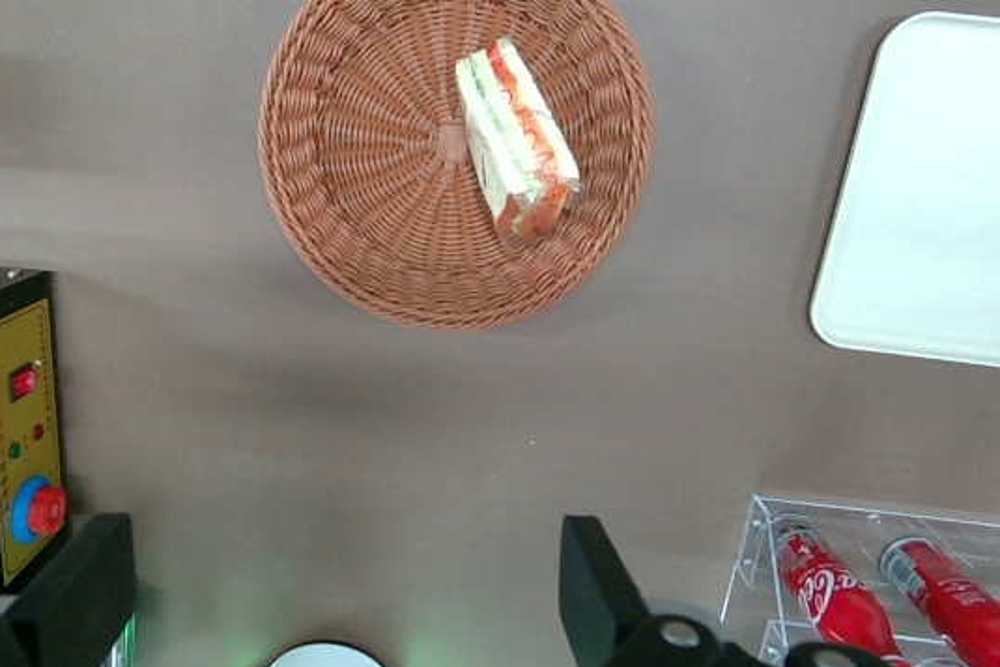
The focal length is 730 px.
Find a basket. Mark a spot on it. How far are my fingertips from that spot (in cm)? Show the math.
Where the fingertips would meet: pixel (353, 526), depth: about 16.3 cm
Basket: pixel (367, 114), depth: about 58.2 cm
Forward = object depth - fingertip depth = 58.2 - 16.3 = 41.9 cm
Right of the fingertips: about -2.0 cm
Down from the fingertips: about -19.6 cm
Straight-line distance = sqrt(forward^2 + right^2 + down^2) = sqrt(41.9^2 + (-2.0)^2 + (-19.6)^2) = 46.3 cm
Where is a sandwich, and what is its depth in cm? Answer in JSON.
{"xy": [518, 142], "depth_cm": 48.8}
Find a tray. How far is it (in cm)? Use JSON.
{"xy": [926, 191], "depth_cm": 57.3}
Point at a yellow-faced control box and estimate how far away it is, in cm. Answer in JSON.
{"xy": [14, 432], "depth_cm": 59.7}
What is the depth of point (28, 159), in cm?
62.4
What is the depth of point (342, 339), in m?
0.65
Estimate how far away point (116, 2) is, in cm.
58.6
